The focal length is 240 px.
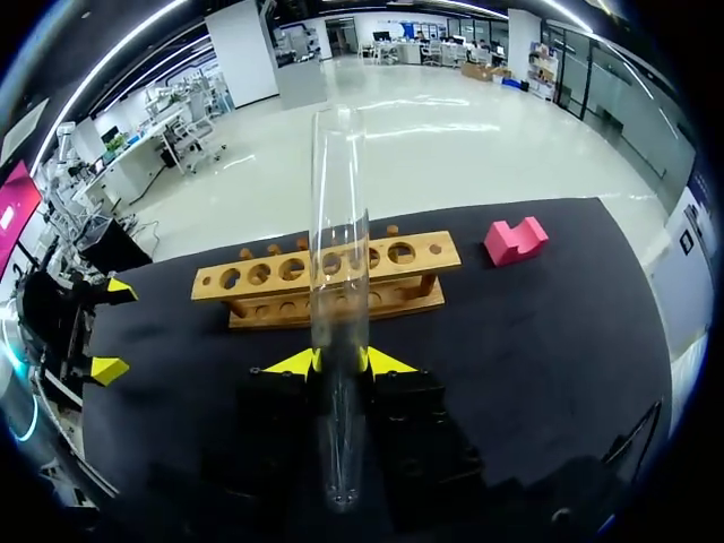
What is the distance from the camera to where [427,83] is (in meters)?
3.225

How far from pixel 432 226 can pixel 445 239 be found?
0.418 feet

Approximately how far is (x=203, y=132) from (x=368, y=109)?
6.725ft

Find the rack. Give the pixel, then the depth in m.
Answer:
(396, 266), 0.179 m

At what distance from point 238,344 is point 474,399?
0.256 metres

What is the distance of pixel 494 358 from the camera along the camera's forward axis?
0.196 meters

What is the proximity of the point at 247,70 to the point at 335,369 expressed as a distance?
16.622ft

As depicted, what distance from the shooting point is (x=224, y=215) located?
166.5cm

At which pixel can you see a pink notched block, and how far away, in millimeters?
[517, 240], 238 millimeters

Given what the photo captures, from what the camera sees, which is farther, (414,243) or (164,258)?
(164,258)

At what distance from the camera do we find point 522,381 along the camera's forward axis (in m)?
0.174

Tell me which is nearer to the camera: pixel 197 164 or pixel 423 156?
pixel 423 156

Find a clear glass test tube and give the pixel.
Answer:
(341, 260)

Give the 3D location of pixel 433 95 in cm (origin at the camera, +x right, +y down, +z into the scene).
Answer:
(130.4, -254.7, 279.3)

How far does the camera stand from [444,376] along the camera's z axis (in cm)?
19.7

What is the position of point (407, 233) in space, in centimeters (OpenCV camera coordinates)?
(7.8, -3.9, 30.3)

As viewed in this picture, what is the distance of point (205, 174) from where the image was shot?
2.180m

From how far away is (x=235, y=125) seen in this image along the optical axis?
306.0cm

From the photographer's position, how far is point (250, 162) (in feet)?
6.989

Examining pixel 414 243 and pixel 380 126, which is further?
pixel 380 126
